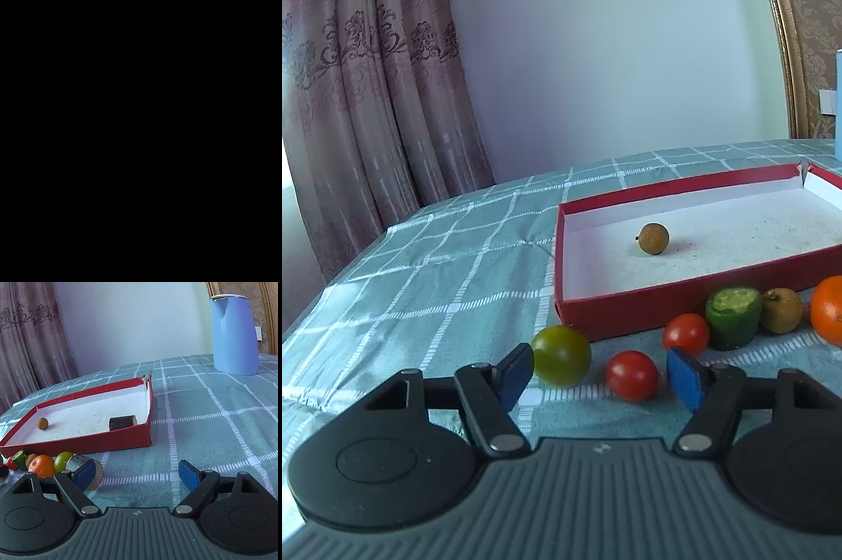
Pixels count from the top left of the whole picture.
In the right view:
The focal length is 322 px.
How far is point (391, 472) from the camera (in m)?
0.043
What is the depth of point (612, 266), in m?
0.272
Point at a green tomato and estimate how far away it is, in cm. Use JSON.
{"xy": [562, 355], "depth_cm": 16.0}
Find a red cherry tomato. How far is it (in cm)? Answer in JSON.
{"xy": [632, 376], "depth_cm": 14.7}
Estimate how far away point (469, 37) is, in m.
0.994
